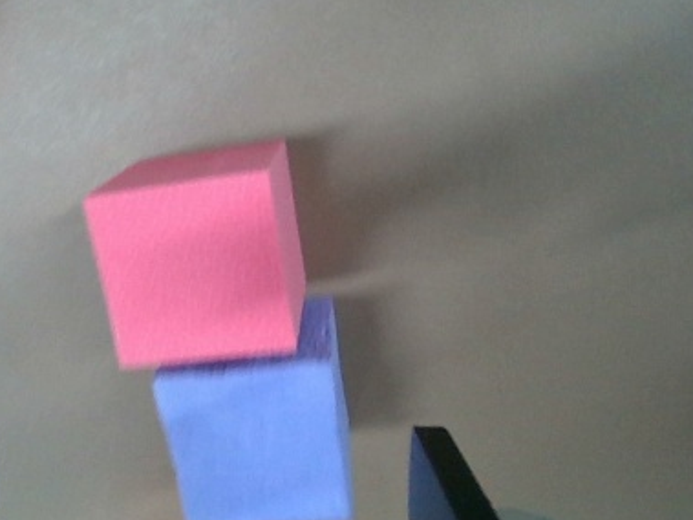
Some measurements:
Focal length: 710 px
Question: Looking from the bottom of the picture upward, is the red cube at (x=196, y=251) seen later than the lilac-purple cube at (x=258, y=440)?
Answer: yes

Question: Pushing the red cube at (x=196, y=251) rightward: does that bring it nearer the image centre?
Answer: yes

